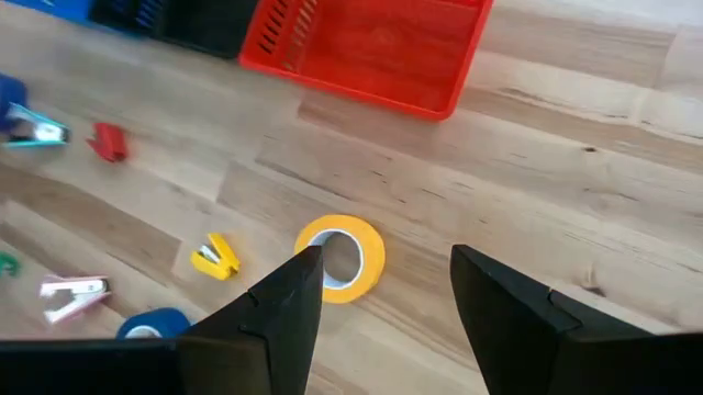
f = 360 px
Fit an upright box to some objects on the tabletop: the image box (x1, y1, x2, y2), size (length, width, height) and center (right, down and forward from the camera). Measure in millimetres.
yellow stapler: [191, 233, 239, 280]; [38, 30, 17]; [-108, 51, 292] mm

